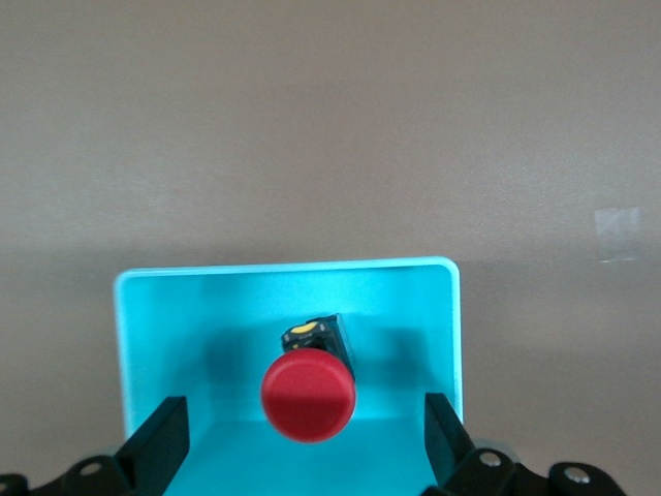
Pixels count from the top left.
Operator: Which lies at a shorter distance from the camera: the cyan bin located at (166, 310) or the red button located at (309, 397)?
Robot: red button
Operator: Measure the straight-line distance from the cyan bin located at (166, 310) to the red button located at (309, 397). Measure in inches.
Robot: 3.4
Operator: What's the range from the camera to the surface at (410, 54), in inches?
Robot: 8.8
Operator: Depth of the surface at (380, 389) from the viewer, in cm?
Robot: 23.5
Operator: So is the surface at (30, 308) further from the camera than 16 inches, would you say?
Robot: no
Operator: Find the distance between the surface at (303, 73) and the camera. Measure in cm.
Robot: 22.8
